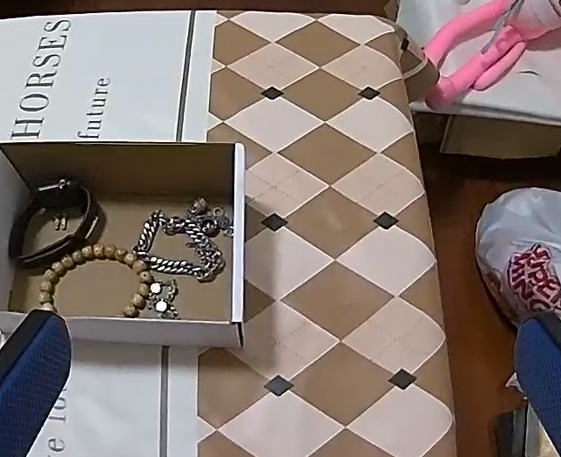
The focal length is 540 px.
1. which one is more distant the surface at [549, 133] or the surface at [350, 135]
the surface at [549, 133]
2. Guess how far the surface at [300, 98] is from the lens. Spell it out.
eighteen inches
3. How far from the camera would you say the surface at [361, 63] is? Spell it out.
eighteen inches
